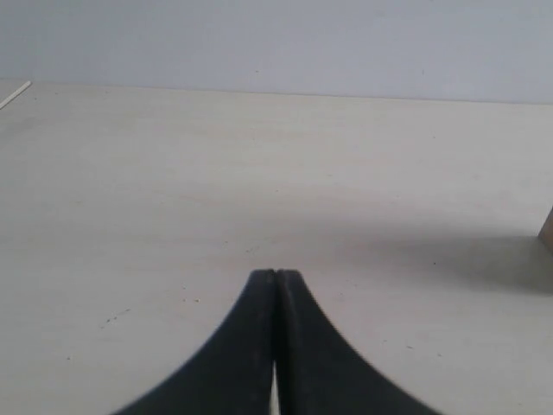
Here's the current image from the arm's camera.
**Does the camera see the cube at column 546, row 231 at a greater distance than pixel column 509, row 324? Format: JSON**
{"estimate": true}

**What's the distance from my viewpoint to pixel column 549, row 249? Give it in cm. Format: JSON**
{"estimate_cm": 39.3}

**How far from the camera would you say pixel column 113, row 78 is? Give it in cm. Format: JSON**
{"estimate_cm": 64.8}

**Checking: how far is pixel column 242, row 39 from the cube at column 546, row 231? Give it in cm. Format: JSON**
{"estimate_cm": 44.1}

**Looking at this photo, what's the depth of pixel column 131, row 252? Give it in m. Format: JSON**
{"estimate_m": 0.368}

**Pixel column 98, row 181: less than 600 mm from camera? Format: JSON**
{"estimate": true}

